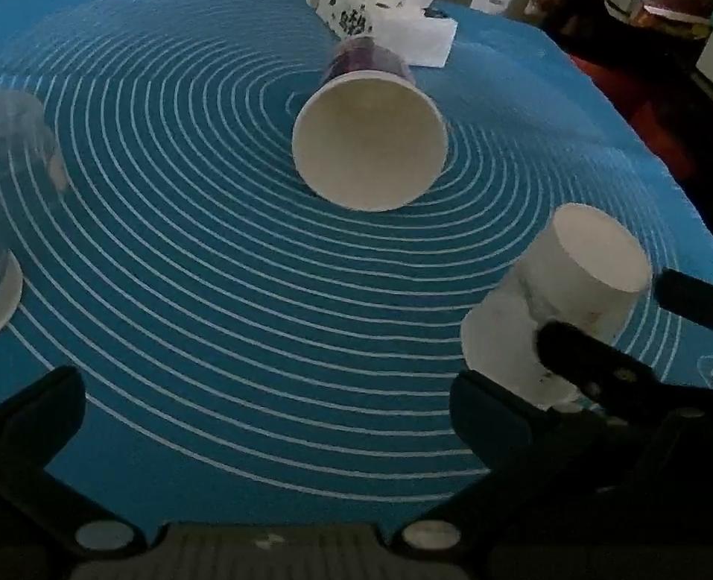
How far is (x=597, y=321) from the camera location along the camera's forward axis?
0.695 feet

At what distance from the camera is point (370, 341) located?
250 mm

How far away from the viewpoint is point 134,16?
0.410 meters

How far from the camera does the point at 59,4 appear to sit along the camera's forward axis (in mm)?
398

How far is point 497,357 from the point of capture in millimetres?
242

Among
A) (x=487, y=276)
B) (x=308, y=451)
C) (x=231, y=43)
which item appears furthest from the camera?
(x=231, y=43)

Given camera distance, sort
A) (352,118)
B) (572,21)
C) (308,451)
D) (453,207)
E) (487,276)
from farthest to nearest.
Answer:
(572,21) > (453,207) > (487,276) > (352,118) > (308,451)

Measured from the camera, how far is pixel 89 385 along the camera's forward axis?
0.638 feet

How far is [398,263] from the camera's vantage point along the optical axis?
0.290 m

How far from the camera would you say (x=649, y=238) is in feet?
1.275

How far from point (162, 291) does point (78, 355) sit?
5.0cm

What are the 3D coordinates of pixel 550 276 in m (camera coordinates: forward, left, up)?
(0.214, -0.078, 0.004)

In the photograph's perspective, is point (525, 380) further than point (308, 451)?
Yes

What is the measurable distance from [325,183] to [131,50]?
20.7 centimetres

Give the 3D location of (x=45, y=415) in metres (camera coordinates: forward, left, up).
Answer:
(0.105, 0.066, -0.029)

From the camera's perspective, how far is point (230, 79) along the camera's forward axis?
371 millimetres

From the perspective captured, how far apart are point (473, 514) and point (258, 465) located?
0.142 meters

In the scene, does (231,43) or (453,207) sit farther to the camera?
(231,43)

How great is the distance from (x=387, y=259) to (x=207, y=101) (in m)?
0.165

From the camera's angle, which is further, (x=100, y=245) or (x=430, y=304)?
(x=430, y=304)

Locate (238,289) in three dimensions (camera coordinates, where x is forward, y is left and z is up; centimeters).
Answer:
(24.8, 5.3, 0.0)

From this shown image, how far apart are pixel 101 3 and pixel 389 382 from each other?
420 mm

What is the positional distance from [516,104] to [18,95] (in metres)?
0.407
